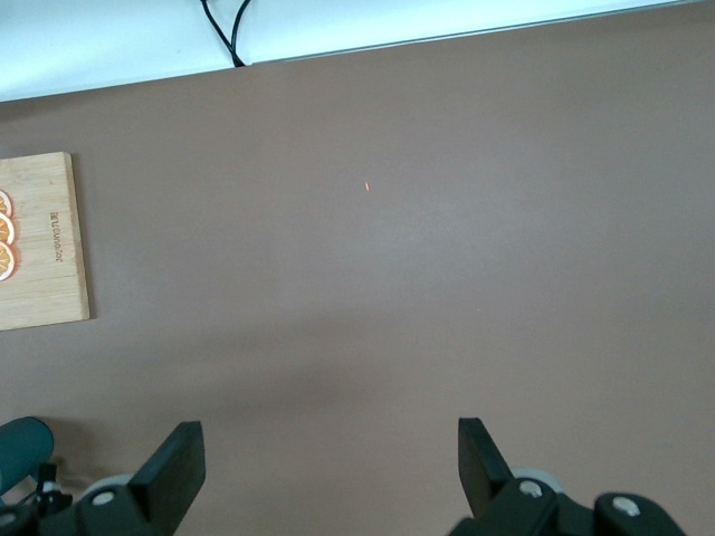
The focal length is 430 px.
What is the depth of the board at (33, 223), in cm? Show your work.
Real size ~ 23.5 cm
Endpoints: (25, 156), (45, 324)
Apparent size = sqrt((45 - 25)**2 + (324 - 156)**2) = 169 px
Distance = focal length * real size / apparent size = 430 * 23.5 / 169 = 59.8 cm
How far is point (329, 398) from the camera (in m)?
0.60
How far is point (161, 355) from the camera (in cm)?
60.5
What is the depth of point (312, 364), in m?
0.60
